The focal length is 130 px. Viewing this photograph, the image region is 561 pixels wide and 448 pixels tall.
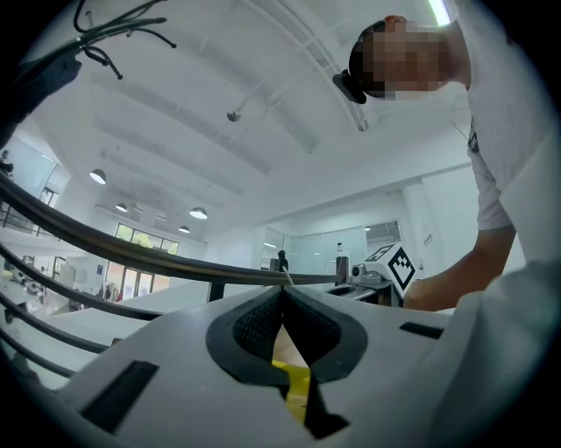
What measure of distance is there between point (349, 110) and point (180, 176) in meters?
5.781

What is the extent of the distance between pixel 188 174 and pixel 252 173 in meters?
2.485

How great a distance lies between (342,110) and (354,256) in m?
4.047

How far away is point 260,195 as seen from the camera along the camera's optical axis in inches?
169.21

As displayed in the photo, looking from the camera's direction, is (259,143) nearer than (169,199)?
Yes

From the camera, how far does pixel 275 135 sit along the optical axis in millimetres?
3041

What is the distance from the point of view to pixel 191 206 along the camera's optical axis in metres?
5.983

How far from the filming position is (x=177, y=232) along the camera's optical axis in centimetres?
650.8

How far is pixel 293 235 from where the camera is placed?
5671 mm

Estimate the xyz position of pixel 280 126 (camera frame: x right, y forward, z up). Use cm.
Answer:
(-3.0, 278.8, 237.5)

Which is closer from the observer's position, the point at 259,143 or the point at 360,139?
the point at 360,139

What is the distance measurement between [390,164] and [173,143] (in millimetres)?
5608

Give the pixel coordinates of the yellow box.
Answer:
[296, 385]

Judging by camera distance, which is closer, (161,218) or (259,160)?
(259,160)

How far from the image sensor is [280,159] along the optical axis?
12.570 feet

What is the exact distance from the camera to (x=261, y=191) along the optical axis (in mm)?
4338

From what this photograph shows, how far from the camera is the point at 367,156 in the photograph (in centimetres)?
218.9

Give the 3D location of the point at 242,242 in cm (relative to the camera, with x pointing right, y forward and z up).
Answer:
(-141.5, 456.7, -67.7)
